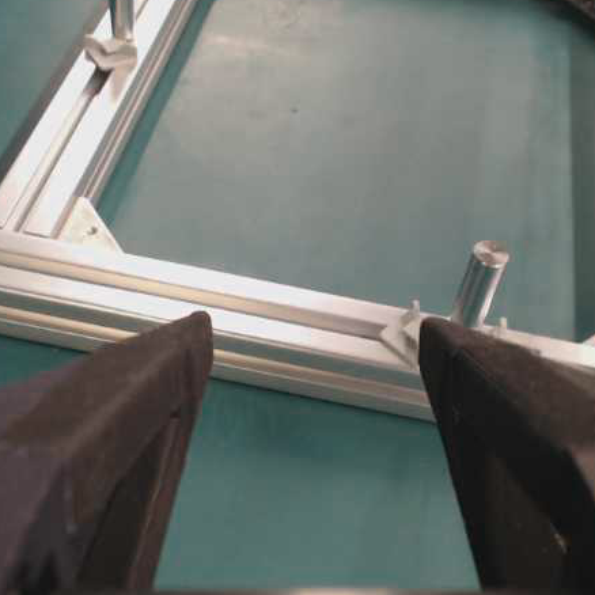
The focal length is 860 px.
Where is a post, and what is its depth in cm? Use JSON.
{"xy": [488, 264], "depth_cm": 28.2}
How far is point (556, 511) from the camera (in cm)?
8.6
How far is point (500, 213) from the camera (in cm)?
41.6
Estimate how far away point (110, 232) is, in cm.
35.8
